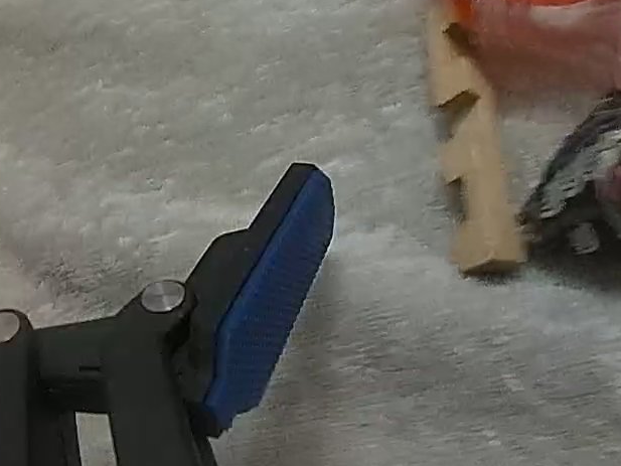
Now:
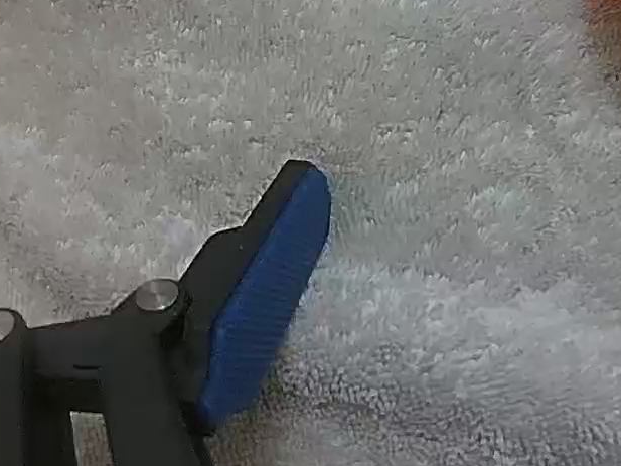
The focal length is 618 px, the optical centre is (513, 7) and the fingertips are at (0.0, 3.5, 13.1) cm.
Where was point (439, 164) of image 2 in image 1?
[296, 144]
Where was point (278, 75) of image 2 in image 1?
[182, 89]
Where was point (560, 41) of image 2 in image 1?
[388, 51]
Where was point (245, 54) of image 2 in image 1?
[158, 76]
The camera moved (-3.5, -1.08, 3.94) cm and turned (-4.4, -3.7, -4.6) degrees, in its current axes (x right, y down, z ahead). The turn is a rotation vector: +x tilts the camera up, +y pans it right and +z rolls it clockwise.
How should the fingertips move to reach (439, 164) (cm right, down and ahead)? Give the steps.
In image 1: (296, 144)
Lens distortion: too large to triangulate
Depth: about 11.8 cm
Right of the camera = (x - centre x) * depth / focal length = (439 - 513) * 11.8 / 618 = -1.4 cm
Down from the camera = (y - centre y) * depth / focal length = (164 - 7) * 11.8 / 618 = 3.0 cm
From the fingertips = (right, down, depth) - fingertips = (-1.4, 3.0, 11.8) - (0.0, 3.5, 13.1) = (-1.4, -0.5, -1.3) cm
Would the fingertips close on that exact spot? yes
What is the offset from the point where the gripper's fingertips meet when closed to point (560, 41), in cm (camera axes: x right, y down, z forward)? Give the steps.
In image 1: (388, 51)
Lens distortion: small
Corrected for the turn = (388, 51) rotated by (4.4, 3.7, 4.6) degrees = (428, -5)
Shift in x = 428 - 560 = -132 px
Pixels from centre = 428 - 513 = -85 px
Depth = (focal length * move right - pixels from centre * move ahead) / shift = (618 * (-3.5) - (-85) * 3.94) / (-132) = (-2163 - (-334.9)) / (-132) = -1828.1 / (-132) = 13.8 cm
Right of the camera = (x - centre x) * depth / focal length = (560 - 513) * 13.8 / 618 = 1.0 cm
Down from the camera = (y - centre y) * depth / focal length = (41 - 7) * 13.8 / 618 = 0.8 cm
From the fingertips = (right, down, depth) - fingertips = (1.0, 0.8, 13.8) - (0.0, 3.5, 13.1) = (1.0, -2.7, 0.7) cm
Would the fingertips close on that exact spot? no
